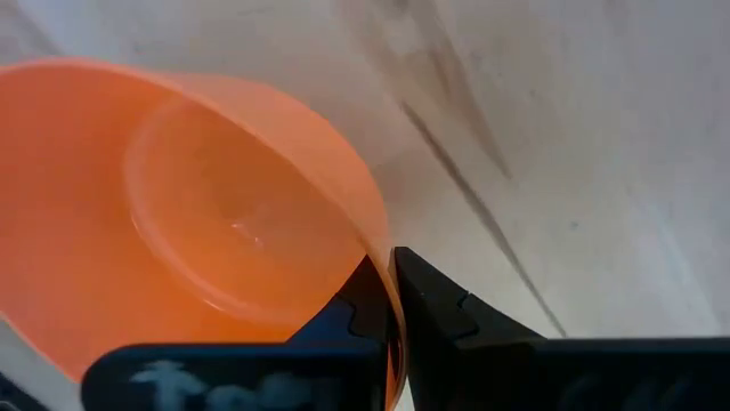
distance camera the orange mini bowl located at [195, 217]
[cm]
13.9
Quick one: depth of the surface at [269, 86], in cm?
11.8
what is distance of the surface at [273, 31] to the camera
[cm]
10.9
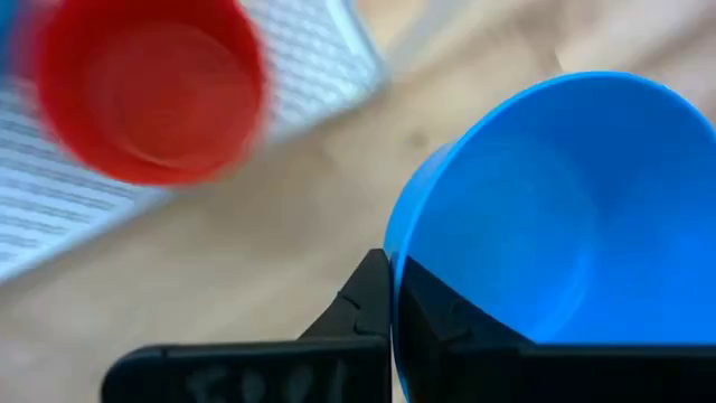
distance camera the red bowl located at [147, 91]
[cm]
23.0
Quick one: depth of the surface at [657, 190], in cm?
12.7
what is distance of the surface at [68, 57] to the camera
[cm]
20.3
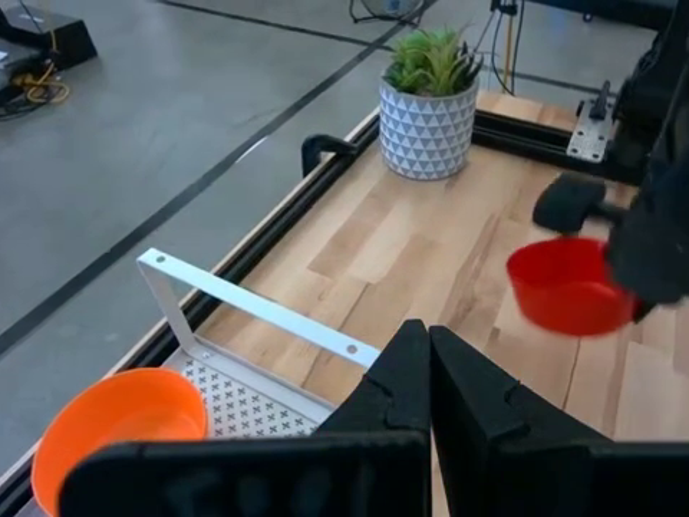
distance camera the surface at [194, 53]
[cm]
312.8
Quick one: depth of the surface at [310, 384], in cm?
43.9
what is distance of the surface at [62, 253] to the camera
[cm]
185.8
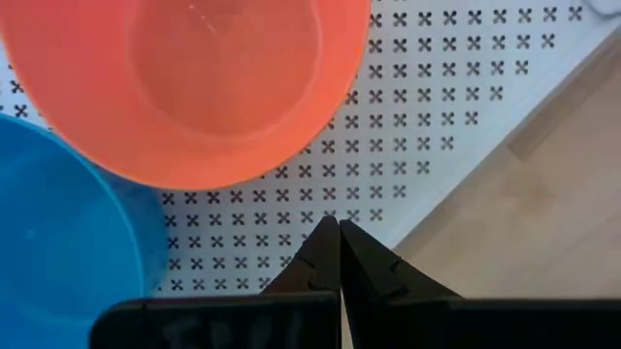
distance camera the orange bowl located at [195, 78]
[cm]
14.2
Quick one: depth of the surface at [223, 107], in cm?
14.4
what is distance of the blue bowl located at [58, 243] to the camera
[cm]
15.6
